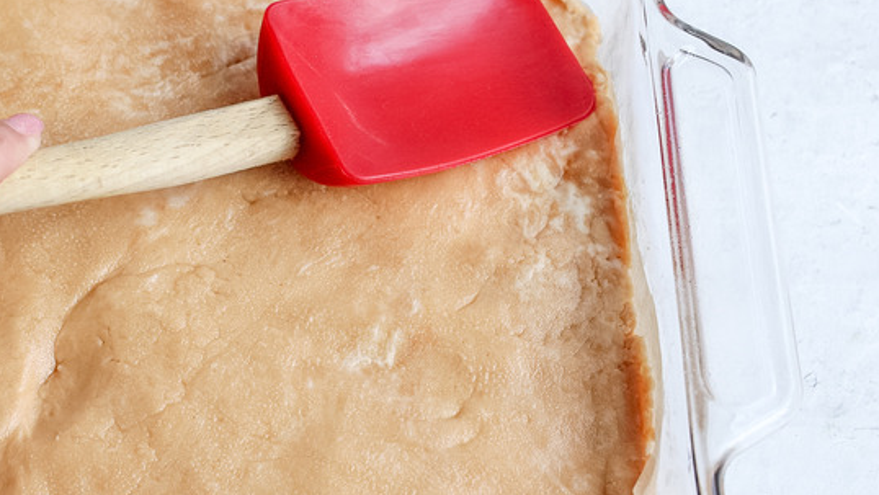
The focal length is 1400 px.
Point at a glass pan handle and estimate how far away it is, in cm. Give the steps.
Location: (724, 244)
Edge pixels: (695, 31), (747, 443)
Apparent size = sqrt((747 - 695)**2 + (443 - 31)**2) = 415 px
Physical size ~ 11.2 cm
Depth = focal length * physical size / apparent size = 1400 * 11.2 / 415 = 37.8 cm
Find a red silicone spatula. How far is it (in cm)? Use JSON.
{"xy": [348, 95], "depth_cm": 37.0}
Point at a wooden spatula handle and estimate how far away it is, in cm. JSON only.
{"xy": [146, 159], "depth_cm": 34.6}
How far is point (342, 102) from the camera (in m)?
0.369
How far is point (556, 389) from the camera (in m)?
0.360
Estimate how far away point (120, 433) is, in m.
0.348
